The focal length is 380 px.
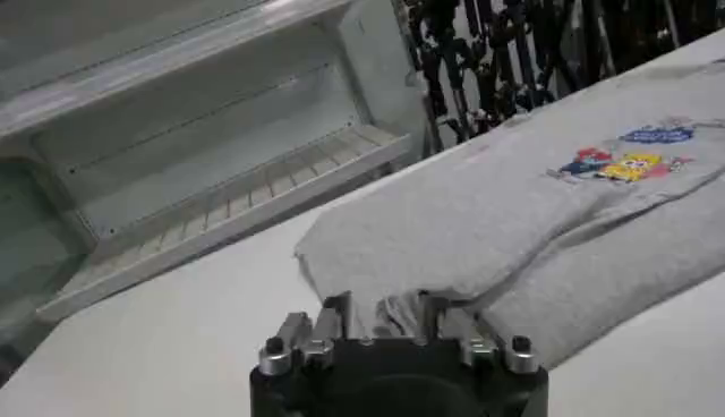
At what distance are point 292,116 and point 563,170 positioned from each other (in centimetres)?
93.9

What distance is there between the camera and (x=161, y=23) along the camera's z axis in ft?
3.404

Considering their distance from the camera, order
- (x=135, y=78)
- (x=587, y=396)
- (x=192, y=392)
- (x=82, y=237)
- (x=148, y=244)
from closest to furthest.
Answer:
(x=587, y=396) < (x=192, y=392) < (x=135, y=78) < (x=148, y=244) < (x=82, y=237)

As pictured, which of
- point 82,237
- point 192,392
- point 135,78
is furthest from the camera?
point 82,237

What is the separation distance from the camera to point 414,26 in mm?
1127

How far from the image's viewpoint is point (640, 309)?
220 millimetres

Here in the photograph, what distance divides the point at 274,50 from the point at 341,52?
0.199 meters

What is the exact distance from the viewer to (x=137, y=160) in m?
1.077

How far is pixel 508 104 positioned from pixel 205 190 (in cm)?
94.9

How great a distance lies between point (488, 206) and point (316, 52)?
0.949 m

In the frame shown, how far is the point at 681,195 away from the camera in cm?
28.3

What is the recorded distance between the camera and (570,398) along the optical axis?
0.622 feet

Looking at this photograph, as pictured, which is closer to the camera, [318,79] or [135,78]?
[135,78]

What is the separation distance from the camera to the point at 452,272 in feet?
0.951

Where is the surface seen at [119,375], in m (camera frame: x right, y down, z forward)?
(-0.229, 0.152, 0.347)

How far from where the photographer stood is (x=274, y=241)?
49.3 cm

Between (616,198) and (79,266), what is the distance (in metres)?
1.164

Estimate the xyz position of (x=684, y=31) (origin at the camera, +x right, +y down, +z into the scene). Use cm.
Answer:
(101.2, -57.4, 117.3)

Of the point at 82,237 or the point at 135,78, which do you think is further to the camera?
the point at 82,237

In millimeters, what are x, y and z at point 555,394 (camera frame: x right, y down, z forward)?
(100, 95, 194)

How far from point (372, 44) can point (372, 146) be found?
0.247 metres

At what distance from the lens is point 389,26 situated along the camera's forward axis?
2.553 feet
